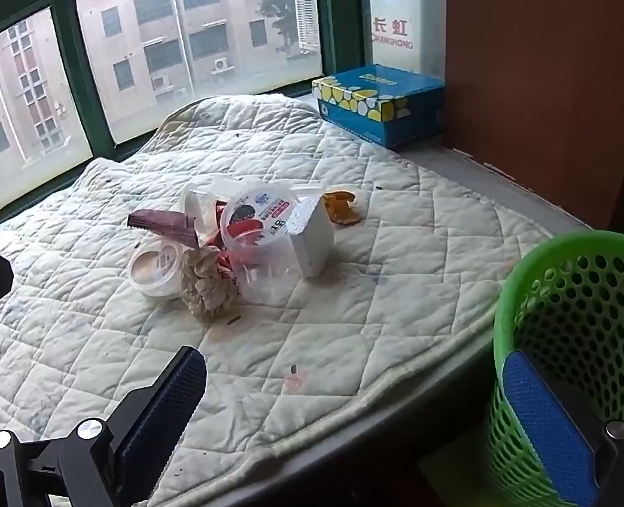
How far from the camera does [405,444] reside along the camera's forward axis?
31.8cm

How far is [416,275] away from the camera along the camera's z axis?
0.35 m

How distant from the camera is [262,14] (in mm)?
738

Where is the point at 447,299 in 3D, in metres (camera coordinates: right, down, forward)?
(0.122, 0.042, 0.316)

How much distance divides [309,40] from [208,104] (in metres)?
0.32

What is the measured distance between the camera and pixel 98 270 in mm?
437

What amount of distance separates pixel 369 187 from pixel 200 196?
0.721 feet

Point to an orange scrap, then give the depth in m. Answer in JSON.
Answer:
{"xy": [341, 208], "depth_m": 0.425}

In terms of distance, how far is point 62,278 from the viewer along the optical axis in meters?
0.44

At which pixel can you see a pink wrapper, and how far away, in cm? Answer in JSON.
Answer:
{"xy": [163, 224], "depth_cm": 29.7}

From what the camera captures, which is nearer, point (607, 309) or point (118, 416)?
point (118, 416)

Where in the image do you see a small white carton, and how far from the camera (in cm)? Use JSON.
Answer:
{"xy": [313, 236], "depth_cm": 34.8}

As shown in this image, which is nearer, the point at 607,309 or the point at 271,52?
the point at 607,309

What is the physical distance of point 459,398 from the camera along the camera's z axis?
1.011 ft

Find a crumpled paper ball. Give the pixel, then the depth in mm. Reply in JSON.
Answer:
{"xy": [209, 288], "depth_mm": 329}

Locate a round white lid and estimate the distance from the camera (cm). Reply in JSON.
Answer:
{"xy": [157, 269], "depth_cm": 36.0}

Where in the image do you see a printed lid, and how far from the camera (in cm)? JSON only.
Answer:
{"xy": [262, 234], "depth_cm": 37.2}

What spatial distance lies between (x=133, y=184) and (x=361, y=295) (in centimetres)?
47.7

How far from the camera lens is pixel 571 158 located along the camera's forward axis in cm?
34.7

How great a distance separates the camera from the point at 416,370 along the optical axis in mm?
269

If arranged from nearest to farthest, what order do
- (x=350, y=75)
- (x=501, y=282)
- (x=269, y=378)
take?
1. (x=269, y=378)
2. (x=501, y=282)
3. (x=350, y=75)

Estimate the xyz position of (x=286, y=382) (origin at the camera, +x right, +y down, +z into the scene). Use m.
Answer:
(-0.022, 0.103, 0.284)

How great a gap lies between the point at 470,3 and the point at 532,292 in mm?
374
